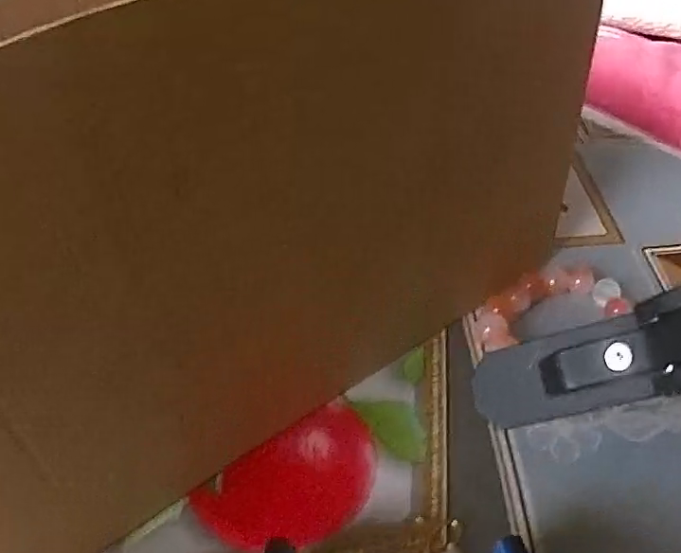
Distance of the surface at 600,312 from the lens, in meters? 0.175 m
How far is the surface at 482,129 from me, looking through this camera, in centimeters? 13.4 cm
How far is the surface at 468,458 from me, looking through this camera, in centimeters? 13.6 cm
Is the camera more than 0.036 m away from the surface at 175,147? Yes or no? yes
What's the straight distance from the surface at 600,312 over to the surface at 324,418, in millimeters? 96 mm
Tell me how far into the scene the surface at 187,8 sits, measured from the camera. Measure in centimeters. 7.5 cm
